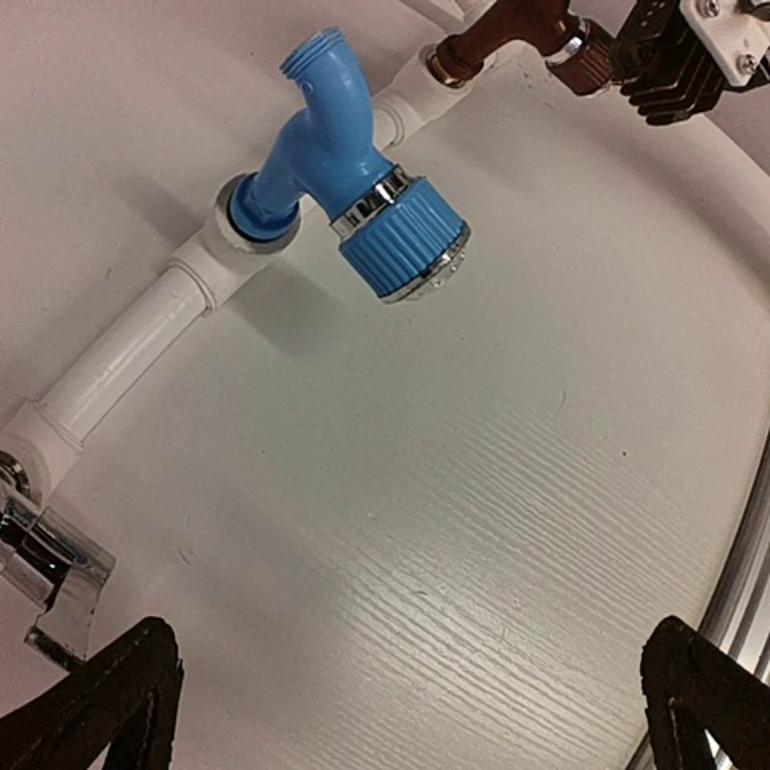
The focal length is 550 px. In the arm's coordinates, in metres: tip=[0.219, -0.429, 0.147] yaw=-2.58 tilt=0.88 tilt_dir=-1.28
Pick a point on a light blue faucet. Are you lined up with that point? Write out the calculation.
Light blue faucet: at (403, 236)
Spot straight below the gripper: (318, 615)
Error right in the picture ≈ 0.005 m
Error up in the picture ≈ 0.114 m
Picture right, in the arm's axes = (cos(yaw), sin(yaw)) = (cos(-2.58), sin(-2.58)) = (-0.846, -0.533)
Picture up, in the arm's axes = (-sin(yaw), cos(yaw)) = (0.533, -0.846)
Move = error right * picture right + error up * picture up = 0.005 * (-0.846, -0.533) + 0.114 * (0.533, -0.846) = (0.057, -0.099) m
Goal = tip + move = (0.219, -0.429) + (0.057, -0.099) = (0.276, -0.528) m
Distance to move = sqrt(0.057^2 + (-0.099)^2) = 0.114 m
Lined up (within 0.02 m)? 0.114 >= 0.02, so no
